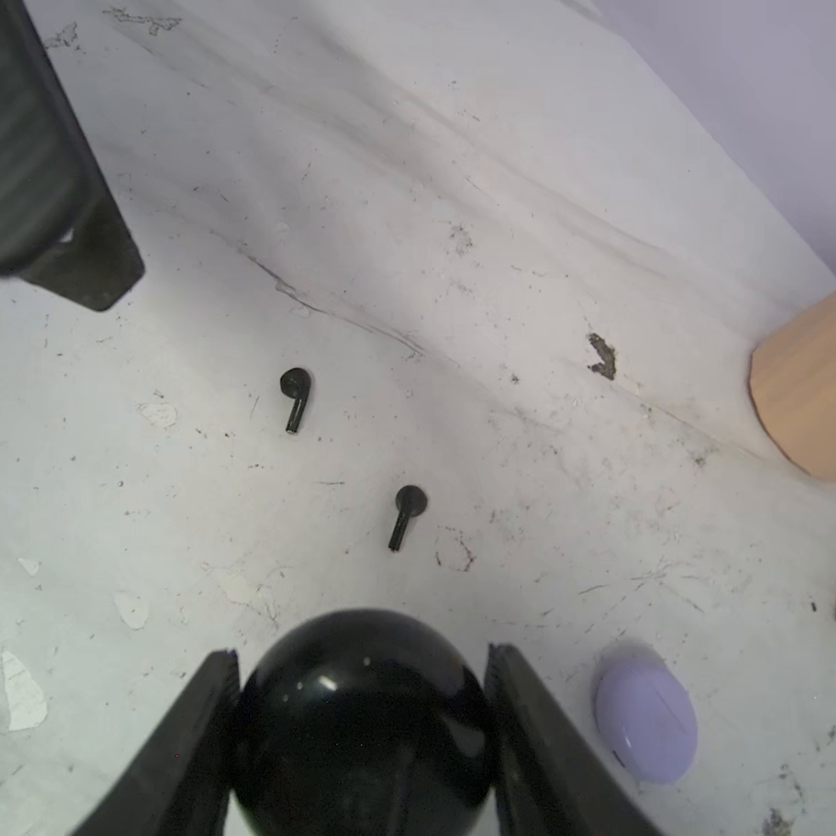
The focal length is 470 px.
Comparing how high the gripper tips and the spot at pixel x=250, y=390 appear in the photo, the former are lower.
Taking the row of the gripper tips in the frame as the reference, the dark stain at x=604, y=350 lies above it.
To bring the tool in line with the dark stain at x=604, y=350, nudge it right.
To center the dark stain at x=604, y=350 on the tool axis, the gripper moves 17.2 cm right and 2.5 cm down.
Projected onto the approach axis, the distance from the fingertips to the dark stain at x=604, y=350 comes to 23.8 cm.
